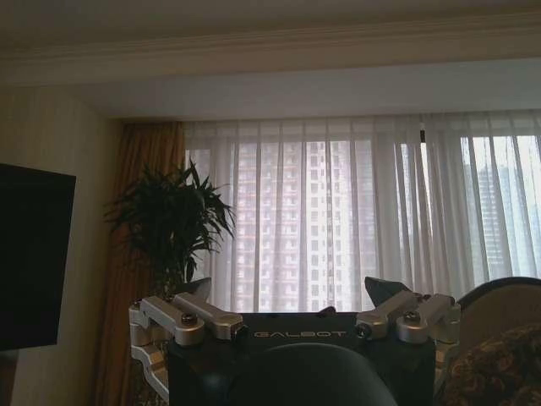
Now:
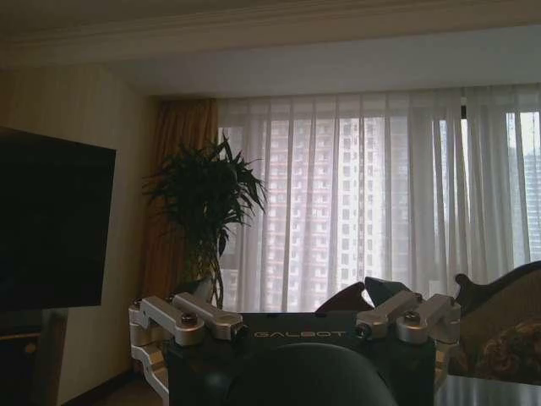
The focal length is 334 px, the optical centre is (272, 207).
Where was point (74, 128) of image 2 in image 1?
[30, 153]
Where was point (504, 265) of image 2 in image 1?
[465, 282]
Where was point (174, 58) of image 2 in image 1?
[138, 83]
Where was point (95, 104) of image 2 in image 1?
[54, 128]
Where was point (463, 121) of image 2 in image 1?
[423, 144]
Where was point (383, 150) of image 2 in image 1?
[349, 171]
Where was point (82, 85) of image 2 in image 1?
[39, 108]
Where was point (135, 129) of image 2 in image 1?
[97, 153]
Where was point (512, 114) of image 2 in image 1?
[466, 139]
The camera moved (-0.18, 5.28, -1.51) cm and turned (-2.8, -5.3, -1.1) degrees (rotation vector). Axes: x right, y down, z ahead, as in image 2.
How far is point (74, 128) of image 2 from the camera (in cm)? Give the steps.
Match in image 1: (30, 153)
Lens distortion: small
Corrected for the turn = (30, 153) rotated by (2.8, 5.3, 1.1) degrees = (74, 136)
Parallax in y = 136 - 128 = 8 px, too small to triangulate
Depth ≈ 212.0 cm
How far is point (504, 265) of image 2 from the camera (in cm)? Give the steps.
Match in image 1: (465, 282)
Lens distortion: small
Corrected for the turn = (465, 282) rotated by (2.8, 5.3, 1.1) degrees = (505, 273)
Parallax in y = 273 - 265 = 8 px, too small to triangulate
Depth ≈ 233.1 cm
